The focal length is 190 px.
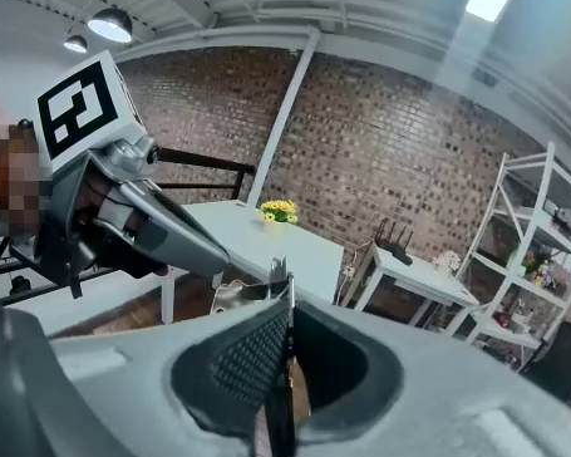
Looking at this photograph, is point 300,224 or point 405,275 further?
point 300,224

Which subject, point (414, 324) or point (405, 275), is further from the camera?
point (414, 324)

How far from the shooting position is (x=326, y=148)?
1626mm

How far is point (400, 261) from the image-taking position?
1.228 meters

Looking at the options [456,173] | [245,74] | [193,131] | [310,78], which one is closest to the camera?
[456,173]

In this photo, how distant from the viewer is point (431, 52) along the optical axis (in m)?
1.055

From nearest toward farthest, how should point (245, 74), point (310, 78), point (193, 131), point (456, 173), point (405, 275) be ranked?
point (405, 275)
point (456, 173)
point (310, 78)
point (245, 74)
point (193, 131)

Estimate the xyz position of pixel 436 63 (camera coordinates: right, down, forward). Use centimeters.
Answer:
(141.6, -152.3, 107.7)

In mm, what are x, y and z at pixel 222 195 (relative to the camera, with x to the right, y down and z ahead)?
(-729, -376, 2120)

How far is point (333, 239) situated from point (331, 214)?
24.1 centimetres

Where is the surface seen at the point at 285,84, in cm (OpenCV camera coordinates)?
(-1.5, -145.8, 161.3)

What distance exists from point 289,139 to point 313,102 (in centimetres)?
44.2

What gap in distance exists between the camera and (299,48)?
147.1cm

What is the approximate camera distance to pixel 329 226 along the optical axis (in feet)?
5.771

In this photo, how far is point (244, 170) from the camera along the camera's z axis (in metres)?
1.761

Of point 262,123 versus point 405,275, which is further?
point 262,123

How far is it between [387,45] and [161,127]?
10.097 feet

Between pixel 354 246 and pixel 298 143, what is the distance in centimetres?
112.4

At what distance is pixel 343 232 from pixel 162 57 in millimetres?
3912

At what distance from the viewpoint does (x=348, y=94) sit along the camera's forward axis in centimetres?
145.3

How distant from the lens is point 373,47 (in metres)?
1.249

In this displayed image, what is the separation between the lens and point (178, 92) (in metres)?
2.100

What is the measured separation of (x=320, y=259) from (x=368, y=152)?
1189 mm
